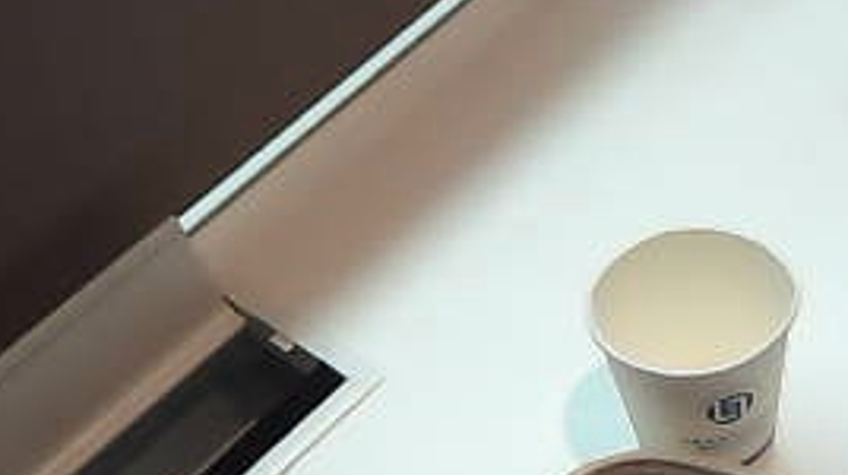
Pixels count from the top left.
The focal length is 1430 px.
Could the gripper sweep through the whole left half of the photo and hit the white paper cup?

no

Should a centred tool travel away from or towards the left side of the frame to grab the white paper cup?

away from

